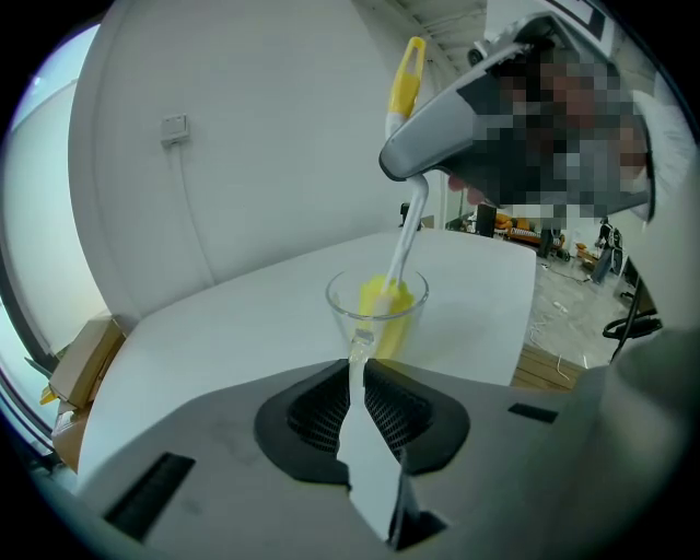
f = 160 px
Which is the far one, the white worktop at column 207, row 329 or the point at column 217, row 278? Answer in a sentence.
The more distant is the point at column 217, row 278.
What depth would a depth sensor at the camera report for the point at column 231, row 339, in cm? Answer in a sentence.
The depth is 22.8cm.
How much distance separates the camera from the point at column 428, row 324, in cm? Tell me briefly.
Approximately 21.9cm.
Depth comparison between the point at column 466, row 359 and the point at column 278, row 350: which is farther? Answer in a sentence.
I'd go with the point at column 278, row 350.
Tell me the distance from the camera to the point at column 440, row 276. Measure in cm. Tell me briefly.
Close to 33.1cm.
